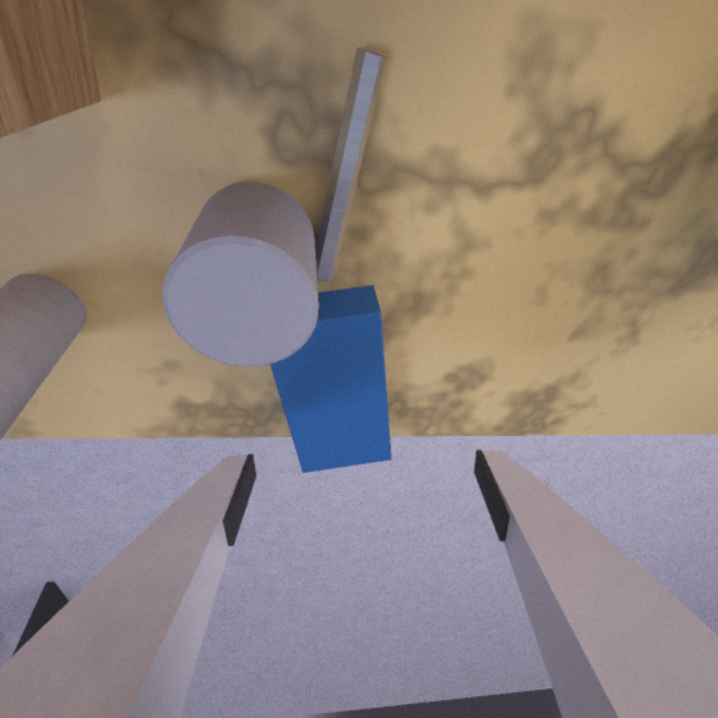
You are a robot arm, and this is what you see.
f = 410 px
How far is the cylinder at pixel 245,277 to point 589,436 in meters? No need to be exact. 1.6
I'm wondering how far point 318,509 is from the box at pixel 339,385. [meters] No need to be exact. 1.5
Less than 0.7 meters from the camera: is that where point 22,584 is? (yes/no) No.
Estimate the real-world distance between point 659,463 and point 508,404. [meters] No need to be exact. 1.9
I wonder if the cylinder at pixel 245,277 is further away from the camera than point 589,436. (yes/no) No.
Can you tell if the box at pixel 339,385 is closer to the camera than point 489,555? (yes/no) Yes.
